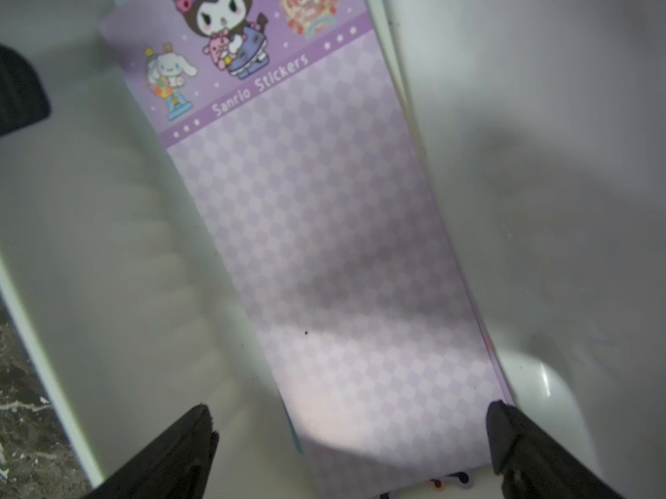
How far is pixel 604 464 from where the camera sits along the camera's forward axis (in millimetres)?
113

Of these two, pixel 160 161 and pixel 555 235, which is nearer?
pixel 555 235

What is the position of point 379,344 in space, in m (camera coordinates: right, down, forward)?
(0.022, 0.042, 0.130)

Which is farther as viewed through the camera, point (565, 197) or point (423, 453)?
point (423, 453)

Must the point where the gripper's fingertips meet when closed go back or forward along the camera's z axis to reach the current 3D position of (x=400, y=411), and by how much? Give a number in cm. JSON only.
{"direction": "forward", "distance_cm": 3.9}

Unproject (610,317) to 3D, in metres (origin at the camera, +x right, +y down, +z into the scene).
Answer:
(0.114, 0.026, 0.107)

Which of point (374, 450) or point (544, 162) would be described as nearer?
point (544, 162)

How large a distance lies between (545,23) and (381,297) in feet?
0.379

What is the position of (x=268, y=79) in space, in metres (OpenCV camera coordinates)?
(-0.026, -0.066, 0.120)

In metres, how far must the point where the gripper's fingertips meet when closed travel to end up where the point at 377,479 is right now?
0.075

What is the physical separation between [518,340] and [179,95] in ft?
0.584

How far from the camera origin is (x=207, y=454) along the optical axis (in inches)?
3.56

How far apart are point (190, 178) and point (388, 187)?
91 millimetres

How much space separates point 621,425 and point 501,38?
0.156m

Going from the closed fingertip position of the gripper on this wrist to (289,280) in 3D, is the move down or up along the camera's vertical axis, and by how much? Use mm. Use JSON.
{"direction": "up", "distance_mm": 39}

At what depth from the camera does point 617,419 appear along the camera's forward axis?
11.0 cm

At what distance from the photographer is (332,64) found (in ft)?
0.374

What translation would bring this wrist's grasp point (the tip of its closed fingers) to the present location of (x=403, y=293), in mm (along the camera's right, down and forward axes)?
(26, -34, 30)

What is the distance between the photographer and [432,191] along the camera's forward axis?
11.6 cm

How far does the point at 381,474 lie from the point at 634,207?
0.157m

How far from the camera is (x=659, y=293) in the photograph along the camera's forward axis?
10.2 cm

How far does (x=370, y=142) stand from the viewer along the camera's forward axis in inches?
4.57

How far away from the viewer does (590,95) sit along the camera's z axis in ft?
0.324

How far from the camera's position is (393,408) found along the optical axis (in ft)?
0.436

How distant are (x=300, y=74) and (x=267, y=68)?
0.014 meters
